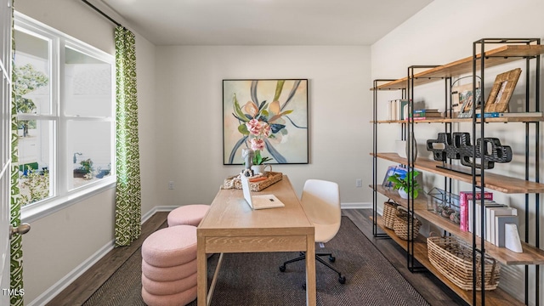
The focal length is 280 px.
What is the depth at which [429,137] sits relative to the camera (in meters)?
2.98

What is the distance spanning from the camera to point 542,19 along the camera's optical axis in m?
1.79

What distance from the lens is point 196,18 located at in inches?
127

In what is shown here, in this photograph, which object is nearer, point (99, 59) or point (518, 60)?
point (518, 60)

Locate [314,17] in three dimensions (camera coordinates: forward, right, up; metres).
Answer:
(3.25, 0.50, 1.57)

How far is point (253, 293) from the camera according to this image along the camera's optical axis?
87.9 inches

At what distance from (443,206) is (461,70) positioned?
115 centimetres

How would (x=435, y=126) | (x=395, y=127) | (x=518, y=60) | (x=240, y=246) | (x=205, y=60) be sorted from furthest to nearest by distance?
(x=205, y=60) > (x=395, y=127) > (x=435, y=126) > (x=518, y=60) > (x=240, y=246)

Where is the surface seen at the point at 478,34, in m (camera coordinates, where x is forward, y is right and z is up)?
(2.30, 1.69, 0.97)

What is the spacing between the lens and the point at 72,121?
2.57m

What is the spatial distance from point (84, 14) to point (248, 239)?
2622 mm

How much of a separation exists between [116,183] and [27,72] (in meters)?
1.39

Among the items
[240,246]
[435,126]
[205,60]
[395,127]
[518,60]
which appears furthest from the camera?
[205,60]

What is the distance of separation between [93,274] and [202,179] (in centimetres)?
209

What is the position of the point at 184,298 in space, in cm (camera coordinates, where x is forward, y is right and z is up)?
(204, -63, -106)

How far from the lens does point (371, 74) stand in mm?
4406

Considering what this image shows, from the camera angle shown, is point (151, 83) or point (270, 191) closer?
point (270, 191)

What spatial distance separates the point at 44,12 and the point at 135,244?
7.74 ft

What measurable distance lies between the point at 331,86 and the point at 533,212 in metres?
3.03

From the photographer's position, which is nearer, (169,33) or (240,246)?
(240,246)

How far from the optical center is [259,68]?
171 inches

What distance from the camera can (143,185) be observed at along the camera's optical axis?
390cm

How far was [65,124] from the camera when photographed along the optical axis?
97.0 inches
